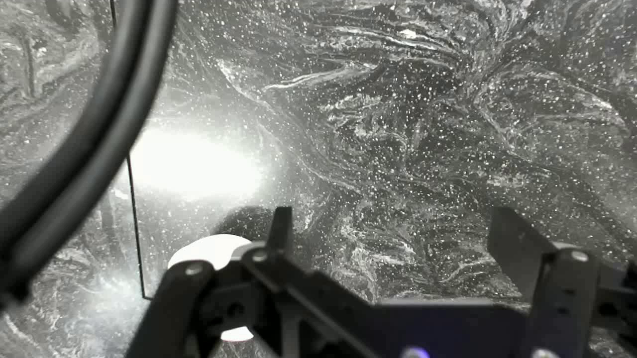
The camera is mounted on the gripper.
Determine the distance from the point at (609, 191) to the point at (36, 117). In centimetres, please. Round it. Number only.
58
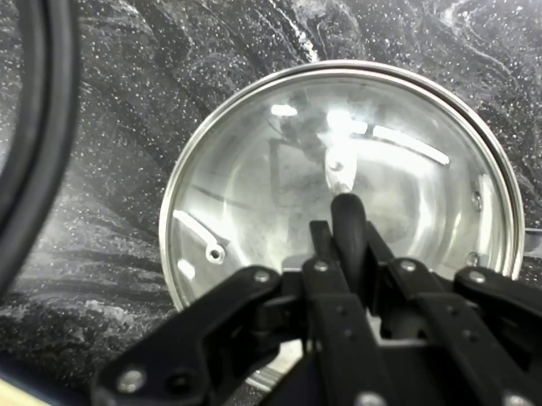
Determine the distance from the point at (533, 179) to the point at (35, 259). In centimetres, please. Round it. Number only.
37
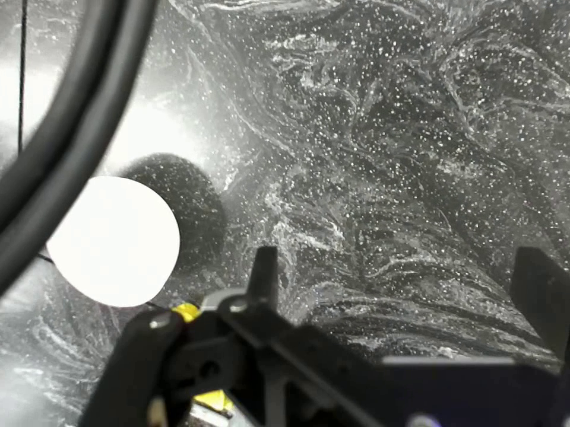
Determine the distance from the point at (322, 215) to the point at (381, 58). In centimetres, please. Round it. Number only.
13
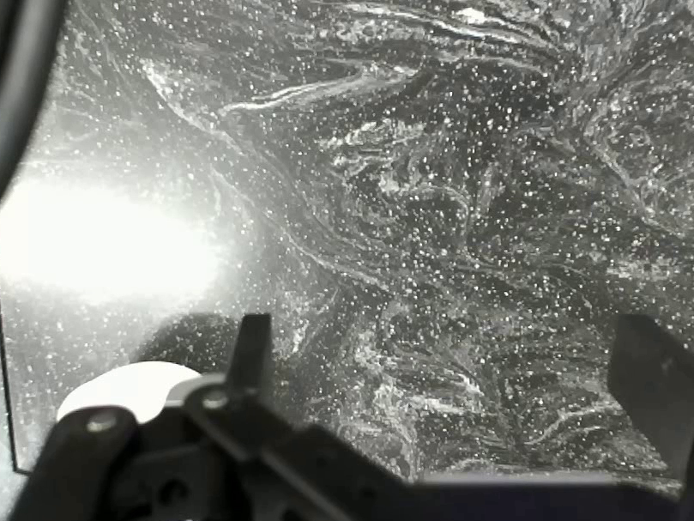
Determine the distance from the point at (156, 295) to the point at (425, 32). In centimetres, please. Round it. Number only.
22
